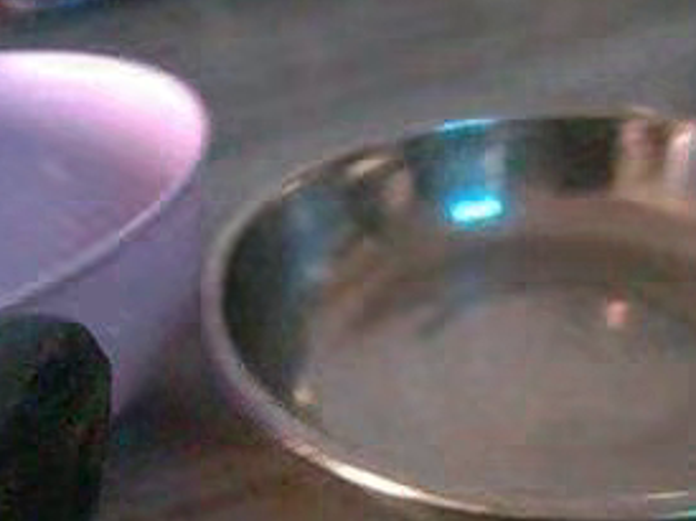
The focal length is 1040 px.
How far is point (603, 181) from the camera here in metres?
0.271

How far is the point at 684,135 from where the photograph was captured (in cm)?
26.4

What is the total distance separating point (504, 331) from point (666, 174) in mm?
65

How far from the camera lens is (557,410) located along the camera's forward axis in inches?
8.53

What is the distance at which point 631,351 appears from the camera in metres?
0.230

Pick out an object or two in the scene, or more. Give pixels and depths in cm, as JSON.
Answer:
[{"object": "steel plate", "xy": [593, 306], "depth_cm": 24.5}]

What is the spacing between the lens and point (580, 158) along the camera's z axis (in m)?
0.273

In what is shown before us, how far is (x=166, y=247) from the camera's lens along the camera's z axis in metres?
0.181

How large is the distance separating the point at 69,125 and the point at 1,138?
0.019m

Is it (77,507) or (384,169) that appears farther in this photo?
(384,169)

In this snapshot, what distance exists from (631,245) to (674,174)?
2.2 centimetres

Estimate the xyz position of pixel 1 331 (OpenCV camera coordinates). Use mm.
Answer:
(-32, 7, 95)

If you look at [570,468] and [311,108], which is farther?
[311,108]

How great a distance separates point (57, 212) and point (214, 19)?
25.8 cm

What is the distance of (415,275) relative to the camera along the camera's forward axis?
0.837 ft

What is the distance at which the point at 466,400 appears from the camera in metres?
0.222

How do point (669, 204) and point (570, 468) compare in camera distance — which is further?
point (669, 204)

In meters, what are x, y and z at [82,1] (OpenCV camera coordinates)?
(-0.132, -0.129, 0.525)
